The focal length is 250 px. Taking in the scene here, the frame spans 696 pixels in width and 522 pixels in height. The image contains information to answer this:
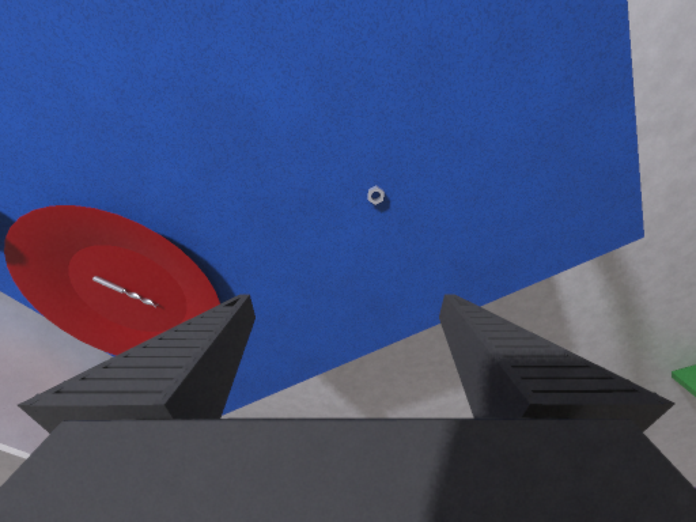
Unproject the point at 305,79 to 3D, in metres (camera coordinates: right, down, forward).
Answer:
(-0.037, -0.159, 0.217)

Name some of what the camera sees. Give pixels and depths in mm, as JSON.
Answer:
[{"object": "plate", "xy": [113, 253], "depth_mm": 306}, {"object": "nut", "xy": [375, 200], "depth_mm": 265}]

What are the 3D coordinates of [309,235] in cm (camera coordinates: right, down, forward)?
(-4.6, -3.0, 29.5)

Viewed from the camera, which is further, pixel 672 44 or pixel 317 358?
pixel 672 44

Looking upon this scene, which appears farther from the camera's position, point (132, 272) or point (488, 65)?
point (132, 272)

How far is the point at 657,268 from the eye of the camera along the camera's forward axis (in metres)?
1.178

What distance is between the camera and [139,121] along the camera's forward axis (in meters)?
0.236

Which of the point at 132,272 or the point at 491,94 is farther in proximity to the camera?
the point at 132,272

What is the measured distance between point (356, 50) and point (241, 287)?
0.949 feet

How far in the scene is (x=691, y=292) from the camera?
124.9cm

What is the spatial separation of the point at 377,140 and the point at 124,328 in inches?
17.41

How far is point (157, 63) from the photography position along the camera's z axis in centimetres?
21.3

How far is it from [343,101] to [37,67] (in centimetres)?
26.6

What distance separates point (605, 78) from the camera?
0.703 ft

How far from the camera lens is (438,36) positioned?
20.2cm

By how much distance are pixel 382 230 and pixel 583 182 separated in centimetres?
21.3

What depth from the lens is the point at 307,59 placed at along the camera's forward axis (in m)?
0.210

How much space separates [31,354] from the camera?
0.347 metres
